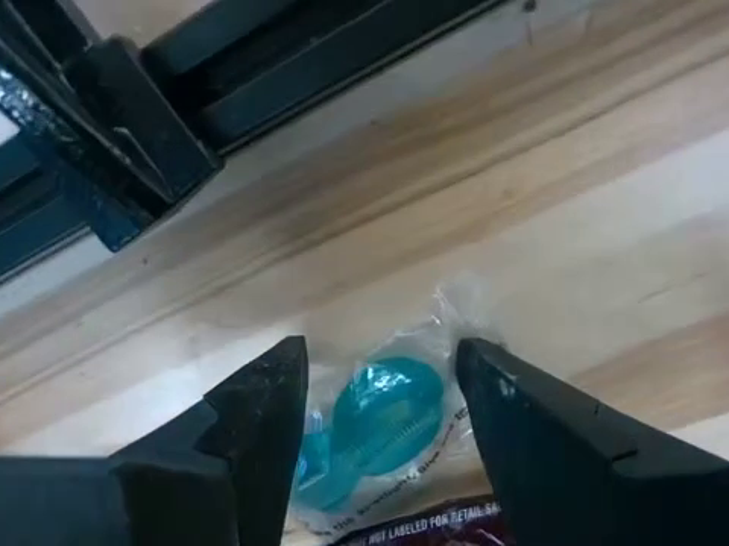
[request] distance camera the teal wrapped candy at 374,422
Measure in mm. Answer in JSON.
[reply] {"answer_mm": 98}
[request] How far away does the surface at 635,337 sit from the point where this was shot in mm? Answer in JSON.
[reply] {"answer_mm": 92}
[request] Which of the surface at 465,147 and the surface at 381,499 is at the greater distance from the camera? Answer in JSON.
[reply] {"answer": "surface at 381,499"}
[request] checking depth order, the surface at 343,99 or the surface at 46,322 nearer the camera? Answer in JSON.
[reply] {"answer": "surface at 343,99"}
[request] Give me the depth of the surface at 392,466. Measure in mm. Answer in JSON.
[reply] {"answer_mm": 102}
